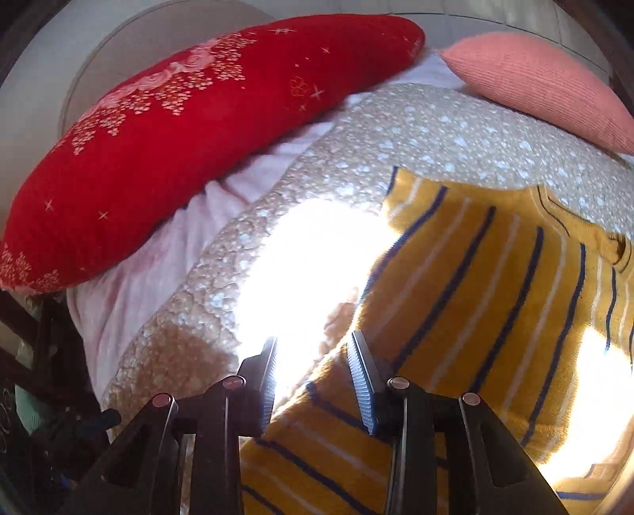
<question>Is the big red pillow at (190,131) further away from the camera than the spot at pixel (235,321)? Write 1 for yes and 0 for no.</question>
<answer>1</answer>
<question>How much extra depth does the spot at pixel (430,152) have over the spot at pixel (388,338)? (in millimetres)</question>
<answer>Approximately 102 mm.</answer>
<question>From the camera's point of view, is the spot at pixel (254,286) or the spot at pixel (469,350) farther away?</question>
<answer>The spot at pixel (254,286).</answer>
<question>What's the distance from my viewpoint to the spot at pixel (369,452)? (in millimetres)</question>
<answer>Approximately 101 mm.</answer>
